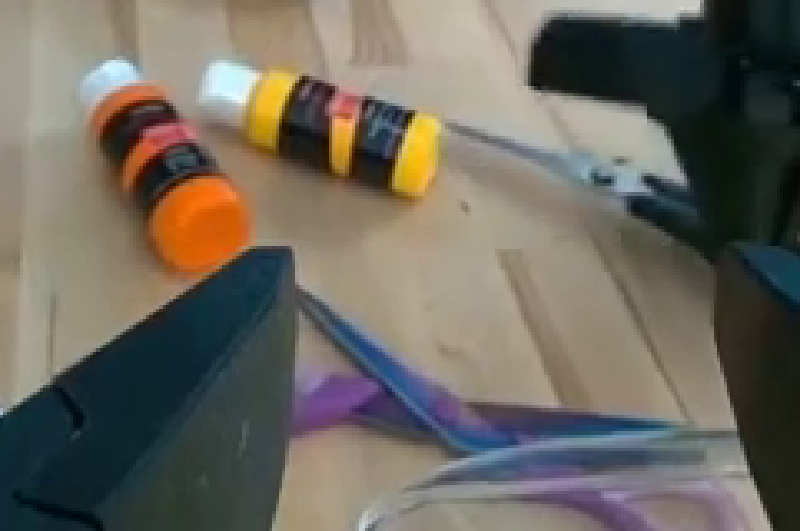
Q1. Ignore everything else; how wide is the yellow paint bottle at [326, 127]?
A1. 34 mm

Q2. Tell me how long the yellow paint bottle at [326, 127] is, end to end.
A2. 106 mm

